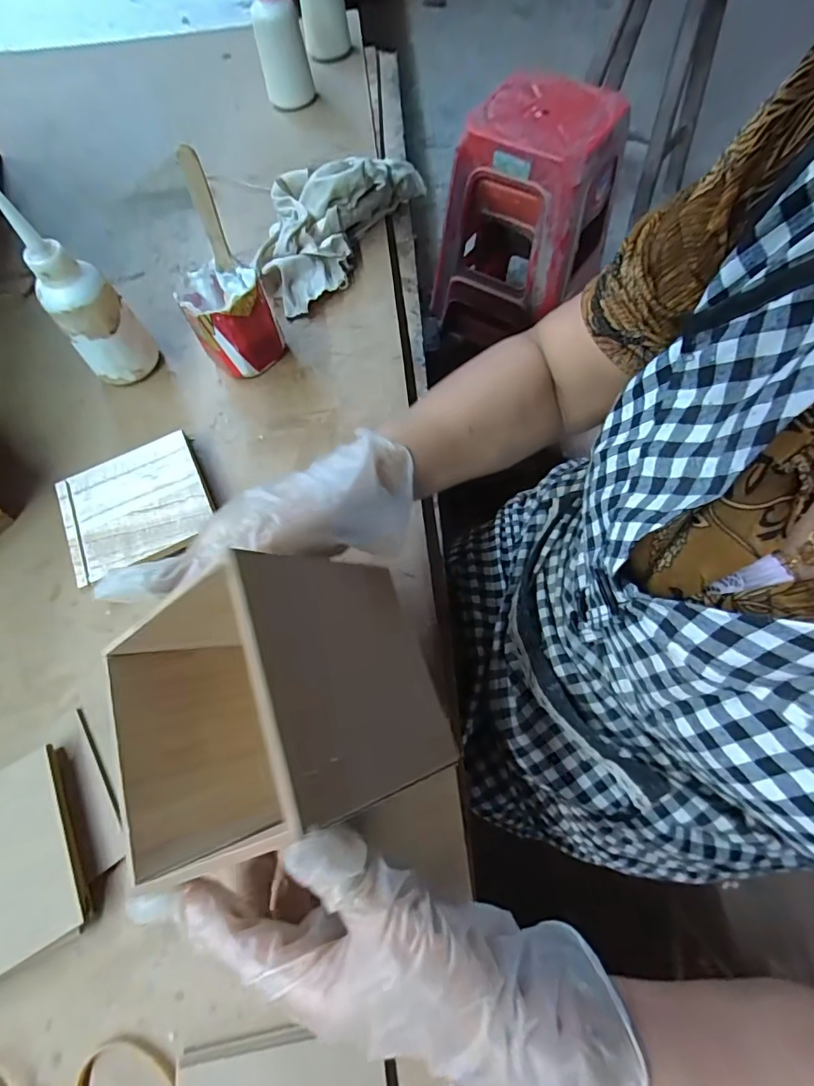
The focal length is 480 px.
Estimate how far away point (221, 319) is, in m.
0.407
